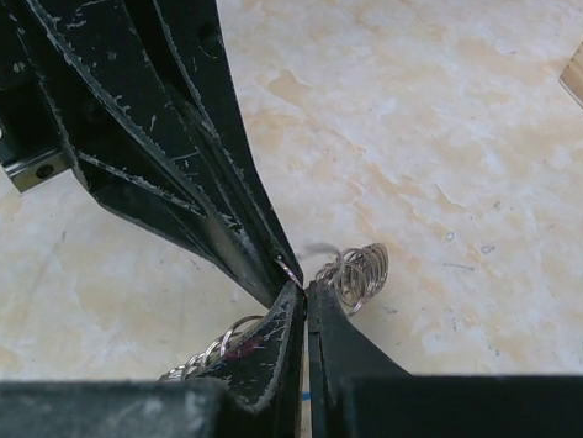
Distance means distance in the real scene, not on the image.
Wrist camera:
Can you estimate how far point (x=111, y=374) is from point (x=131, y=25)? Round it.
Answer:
18 cm
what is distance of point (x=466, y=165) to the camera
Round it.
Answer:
34 cm
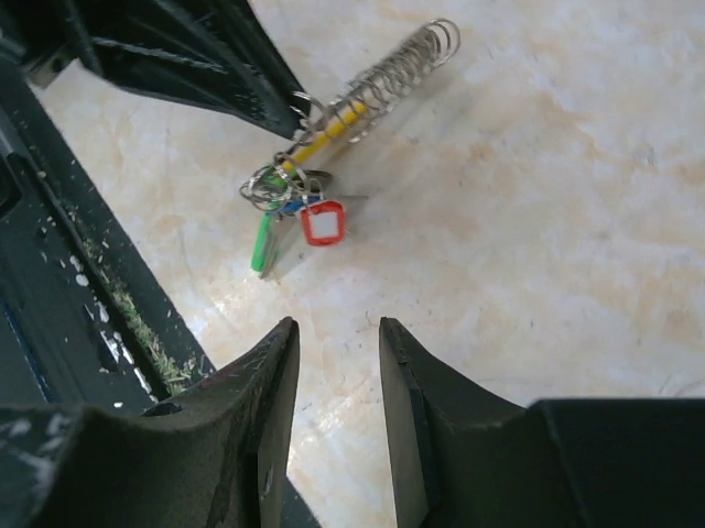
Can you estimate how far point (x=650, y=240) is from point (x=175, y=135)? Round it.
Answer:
31 cm
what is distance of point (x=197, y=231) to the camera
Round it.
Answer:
29 cm
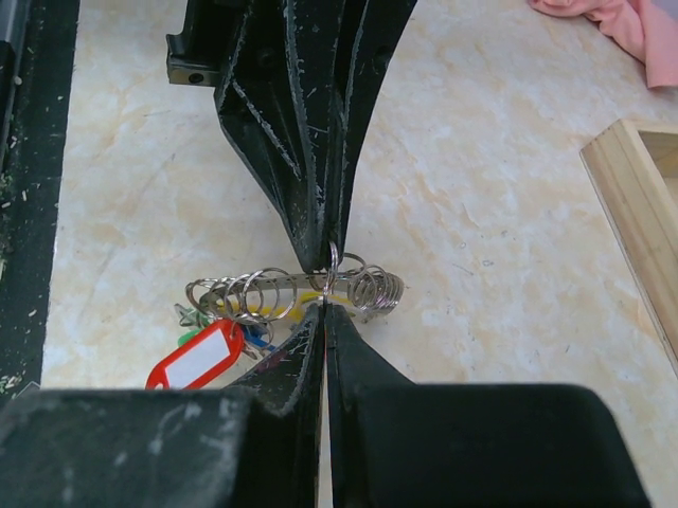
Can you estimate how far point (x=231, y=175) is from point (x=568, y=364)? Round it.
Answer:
30 cm
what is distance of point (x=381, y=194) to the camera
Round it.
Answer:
34 cm
